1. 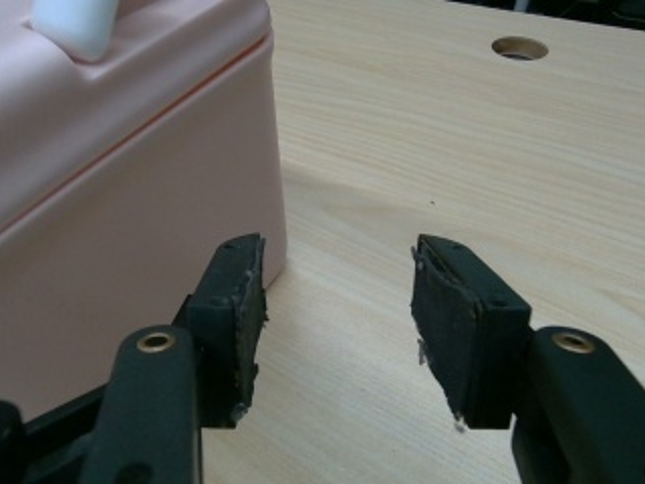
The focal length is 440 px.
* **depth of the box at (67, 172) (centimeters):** 10.2
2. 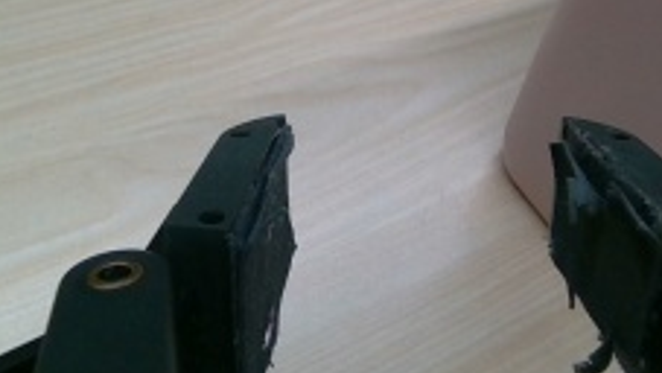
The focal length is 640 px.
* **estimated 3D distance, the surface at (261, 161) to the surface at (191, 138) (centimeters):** 15.1
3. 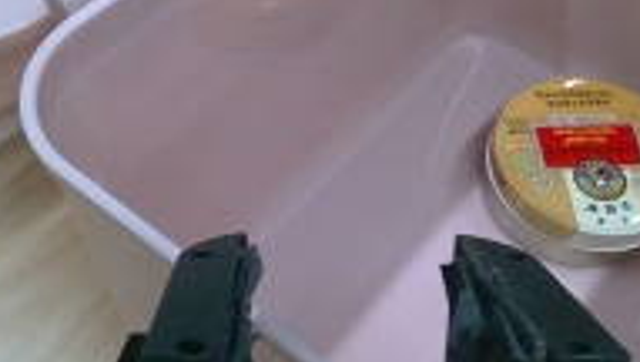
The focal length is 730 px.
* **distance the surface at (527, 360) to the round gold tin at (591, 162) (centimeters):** 19.8
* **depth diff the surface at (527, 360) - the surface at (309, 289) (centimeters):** -17.6
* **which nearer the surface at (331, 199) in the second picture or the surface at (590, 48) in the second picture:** surface at (590, 48) in the second picture
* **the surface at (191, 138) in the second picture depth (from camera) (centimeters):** 23.4
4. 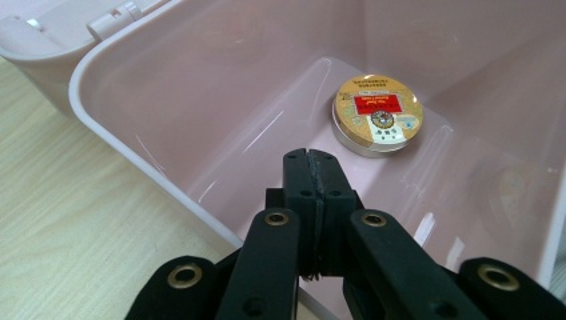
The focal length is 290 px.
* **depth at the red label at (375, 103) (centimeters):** 23.2
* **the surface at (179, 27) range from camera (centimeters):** 12.9
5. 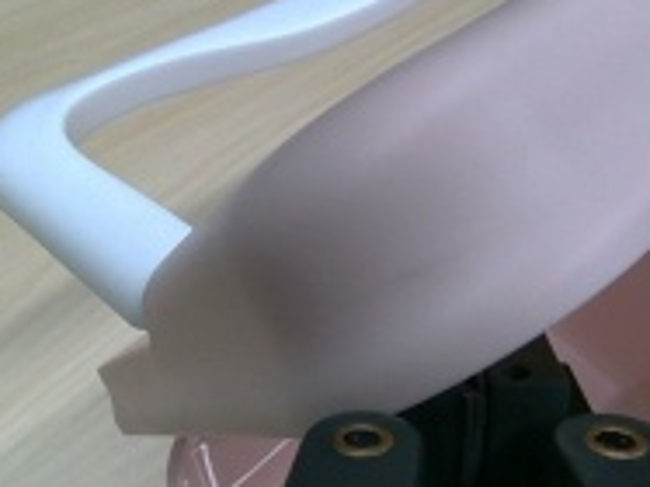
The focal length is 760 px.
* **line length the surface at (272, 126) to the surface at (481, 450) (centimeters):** 37.7
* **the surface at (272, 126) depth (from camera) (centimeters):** 44.5
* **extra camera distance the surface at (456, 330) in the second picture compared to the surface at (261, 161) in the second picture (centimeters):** 11.0
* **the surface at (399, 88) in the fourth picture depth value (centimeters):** 24.0
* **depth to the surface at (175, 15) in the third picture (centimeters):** 16.8
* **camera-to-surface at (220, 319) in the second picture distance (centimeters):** 7.6
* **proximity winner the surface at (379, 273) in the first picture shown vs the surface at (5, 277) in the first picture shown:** surface at (5, 277) in the first picture shown
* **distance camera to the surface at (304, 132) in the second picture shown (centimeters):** 23.9
